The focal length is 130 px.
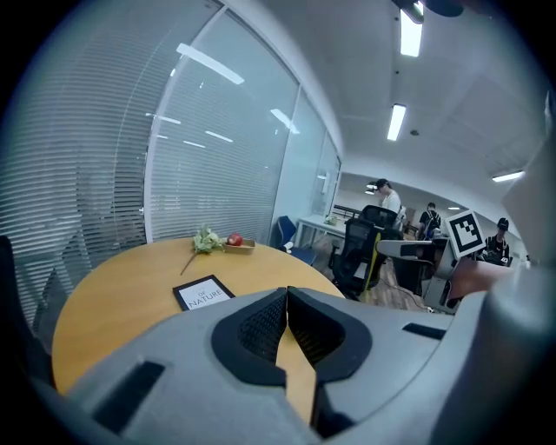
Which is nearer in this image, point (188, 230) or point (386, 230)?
point (188, 230)

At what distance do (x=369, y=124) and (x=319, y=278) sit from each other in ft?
13.768

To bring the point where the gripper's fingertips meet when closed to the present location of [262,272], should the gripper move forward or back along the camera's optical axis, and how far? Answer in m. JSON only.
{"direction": "forward", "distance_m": 0.436}

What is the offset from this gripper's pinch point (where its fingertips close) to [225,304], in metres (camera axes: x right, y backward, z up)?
(-0.043, 0.037, 0.001)

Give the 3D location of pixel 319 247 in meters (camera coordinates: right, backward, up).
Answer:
(0.866, -2.879, -0.540)

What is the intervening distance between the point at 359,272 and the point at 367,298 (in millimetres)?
745

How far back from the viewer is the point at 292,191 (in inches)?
62.68

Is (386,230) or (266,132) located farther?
(266,132)

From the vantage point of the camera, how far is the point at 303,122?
53.21 inches

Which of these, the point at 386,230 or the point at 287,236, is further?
the point at 287,236

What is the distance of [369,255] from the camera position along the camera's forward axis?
103.6cm

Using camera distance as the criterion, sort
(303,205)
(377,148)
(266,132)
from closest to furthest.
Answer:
(266,132) < (303,205) < (377,148)

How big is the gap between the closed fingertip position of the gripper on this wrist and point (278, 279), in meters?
0.446

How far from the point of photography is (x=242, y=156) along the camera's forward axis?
0.876 m

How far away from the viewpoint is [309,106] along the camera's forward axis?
1.354 meters

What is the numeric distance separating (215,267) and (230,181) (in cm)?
60.9

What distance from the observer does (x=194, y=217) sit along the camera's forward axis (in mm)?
722

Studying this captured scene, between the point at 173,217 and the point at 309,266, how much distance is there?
798 millimetres

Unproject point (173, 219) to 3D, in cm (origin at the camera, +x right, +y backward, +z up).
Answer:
(-60.3, -61.6, 2.3)

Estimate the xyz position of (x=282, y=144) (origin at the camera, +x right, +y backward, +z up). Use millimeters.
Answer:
(18, -1191, 785)

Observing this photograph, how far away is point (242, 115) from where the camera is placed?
2.449 ft

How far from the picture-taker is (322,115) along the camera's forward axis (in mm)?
1674

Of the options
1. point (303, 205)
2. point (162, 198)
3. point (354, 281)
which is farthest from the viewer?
point (303, 205)

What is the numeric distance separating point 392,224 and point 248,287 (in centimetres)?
116.3

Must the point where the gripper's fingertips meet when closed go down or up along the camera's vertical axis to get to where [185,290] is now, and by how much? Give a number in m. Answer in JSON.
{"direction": "down", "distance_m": 0.159}

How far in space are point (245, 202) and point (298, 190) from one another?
0.899 m

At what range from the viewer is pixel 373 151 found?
10.489 ft
